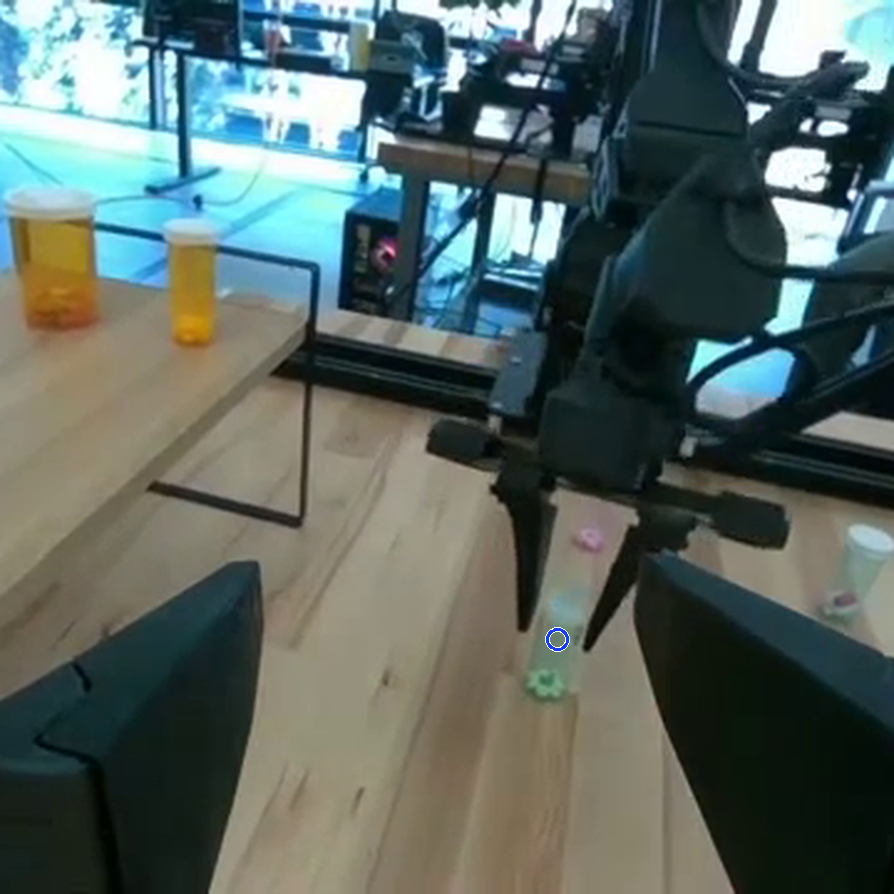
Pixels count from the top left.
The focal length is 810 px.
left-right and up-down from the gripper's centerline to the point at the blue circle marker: right by 8.9 centimetres, down by 19.1 centimetres
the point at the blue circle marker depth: 44.1 centimetres
